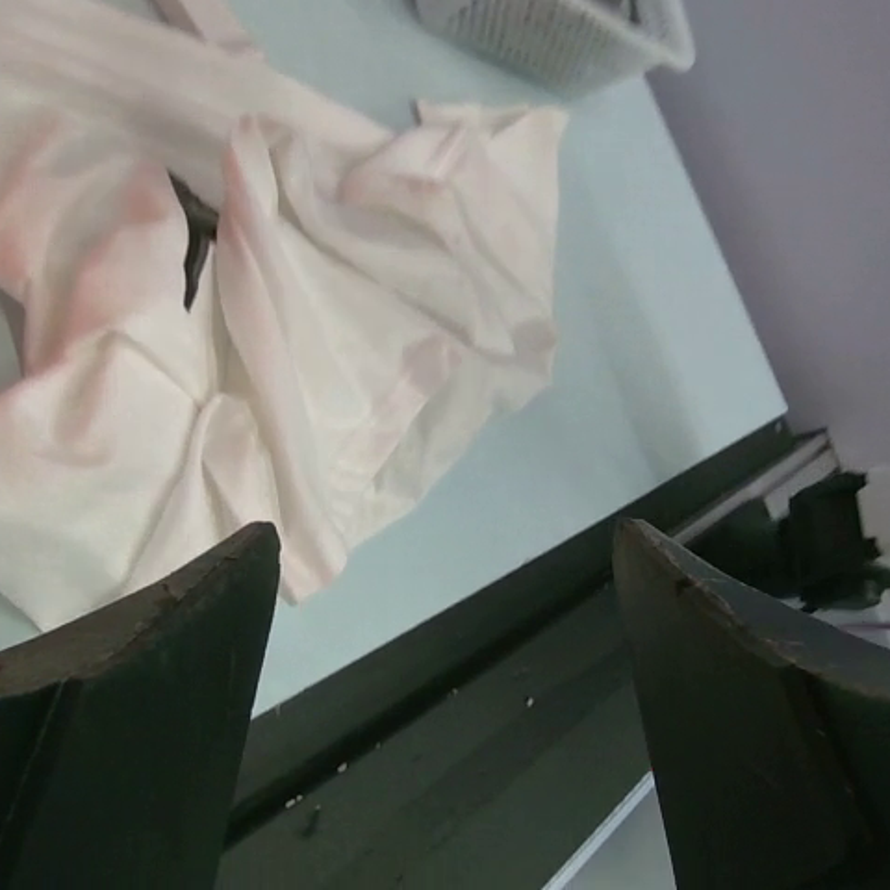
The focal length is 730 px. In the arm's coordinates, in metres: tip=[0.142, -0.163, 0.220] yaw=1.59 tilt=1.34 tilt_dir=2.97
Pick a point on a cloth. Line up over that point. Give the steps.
Cloth: pixel (366, 319)
Where the gripper would land: (137, 644)
Gap right in the picture ~ 0.072 m
Gap up in the picture ~ 0.161 m
Picture right, in the arm's axes = (cos(yaw), sin(yaw)) = (cos(1.59), sin(1.59)) = (-0.019, 1.000)
Picture up, in the arm's axes = (-sin(yaw), cos(yaw)) = (-1.000, -0.019)
Move = gap right * picture right + gap up * picture up = 0.072 * (-0.019, 1.000) + 0.161 * (-1.000, -0.019) = (-0.162, 0.069) m
Goal = tip + move = (0.142, -0.163) + (-0.162, 0.069) = (-0.020, -0.094) m
Distance to move = sqrt((-0.162)**2 + 0.069**2) = 0.176 m
Lined up before the move (within 0.02 m)? 0.176 >= 0.02, so no
